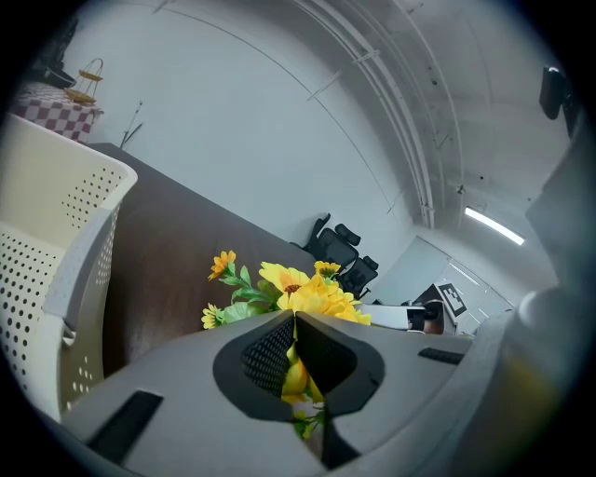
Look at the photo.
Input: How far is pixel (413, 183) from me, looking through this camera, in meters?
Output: 2.310 m
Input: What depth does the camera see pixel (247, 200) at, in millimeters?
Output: 1502 mm
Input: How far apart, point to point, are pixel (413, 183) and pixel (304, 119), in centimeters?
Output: 255.5 cm
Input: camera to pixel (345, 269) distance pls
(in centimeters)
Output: 246.7 cm
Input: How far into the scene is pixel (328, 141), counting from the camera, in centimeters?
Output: 147.3 cm
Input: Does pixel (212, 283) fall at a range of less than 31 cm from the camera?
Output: Yep
